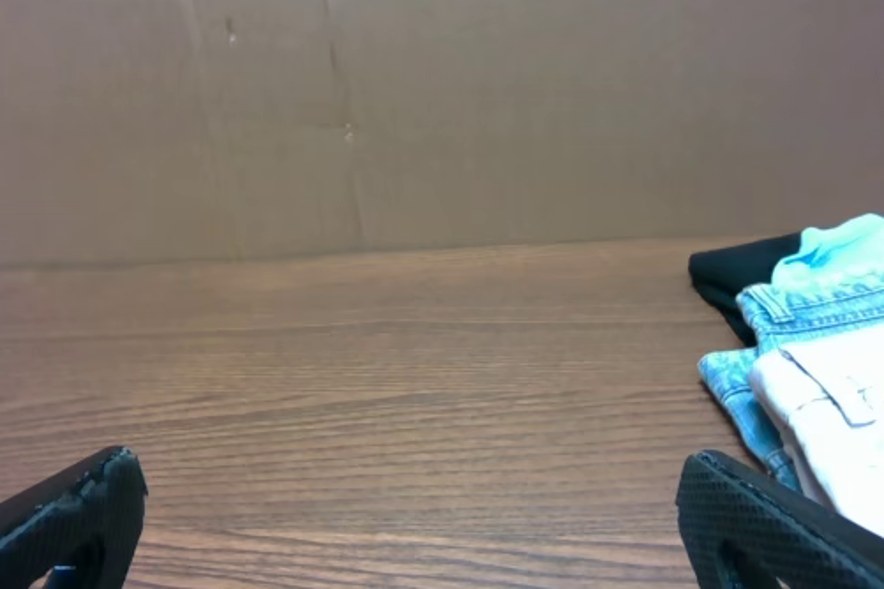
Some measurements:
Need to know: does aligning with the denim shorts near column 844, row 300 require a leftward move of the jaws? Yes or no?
no

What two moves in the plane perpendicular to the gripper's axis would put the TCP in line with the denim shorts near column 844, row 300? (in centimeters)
right: 27.8 cm / down: 9.9 cm

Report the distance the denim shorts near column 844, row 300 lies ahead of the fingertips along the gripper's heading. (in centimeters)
25.4 cm

